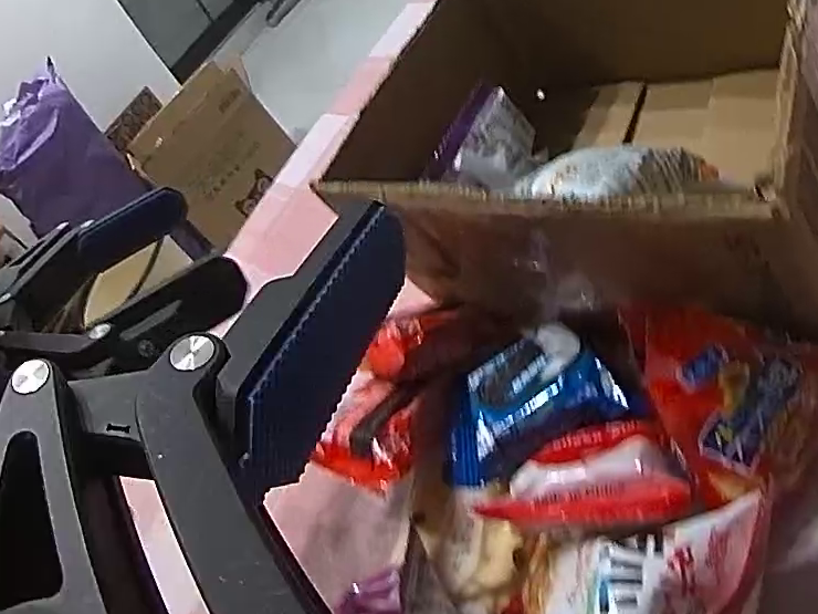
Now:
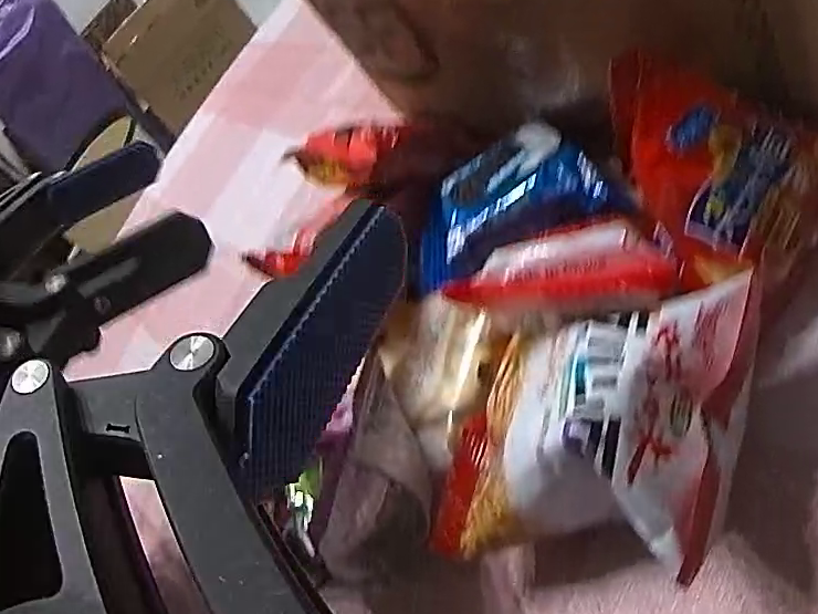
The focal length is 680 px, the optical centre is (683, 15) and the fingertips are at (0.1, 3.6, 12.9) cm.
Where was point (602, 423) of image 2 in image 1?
out of view
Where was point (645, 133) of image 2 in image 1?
[657, 368]
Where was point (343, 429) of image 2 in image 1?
[390, 608]
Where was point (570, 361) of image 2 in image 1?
[595, 578]
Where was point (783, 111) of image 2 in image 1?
[789, 333]
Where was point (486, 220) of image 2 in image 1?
[513, 424]
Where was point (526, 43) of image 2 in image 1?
[541, 263]
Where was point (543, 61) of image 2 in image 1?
[559, 274]
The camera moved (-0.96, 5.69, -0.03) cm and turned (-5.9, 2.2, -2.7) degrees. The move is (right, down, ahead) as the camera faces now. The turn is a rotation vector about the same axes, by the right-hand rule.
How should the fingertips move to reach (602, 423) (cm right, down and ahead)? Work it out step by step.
Same point in image 1: out of view, so can't triangulate
Depth by eye ≈ 14.5 cm
Right of the camera ≈ -2.0 cm
Down from the camera ≈ 10.1 cm
From the fingertips = (right, down, depth) - fingertips = (-2.0, 10.1, 14.5) - (0.1, 3.6, 12.9) = (-2.1, 6.5, 1.6) cm
Between the fingers? no
